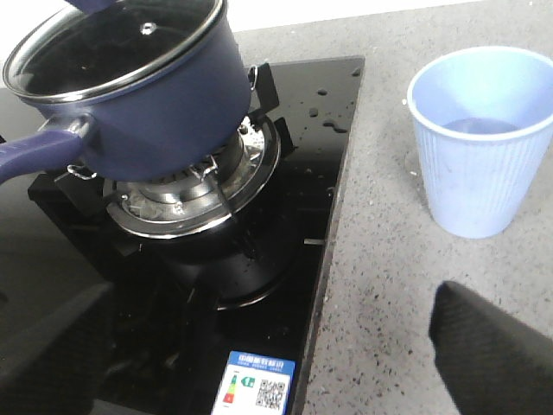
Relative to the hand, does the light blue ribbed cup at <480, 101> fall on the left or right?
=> right
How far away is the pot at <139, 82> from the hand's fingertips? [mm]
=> 201 mm
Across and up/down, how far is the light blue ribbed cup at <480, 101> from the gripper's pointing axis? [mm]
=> 135 mm to the right / 32 mm up
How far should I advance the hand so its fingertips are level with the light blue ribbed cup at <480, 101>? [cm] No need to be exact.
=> 19 cm
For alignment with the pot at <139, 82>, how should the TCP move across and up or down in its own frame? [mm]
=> 85 mm to the left / 46 mm up
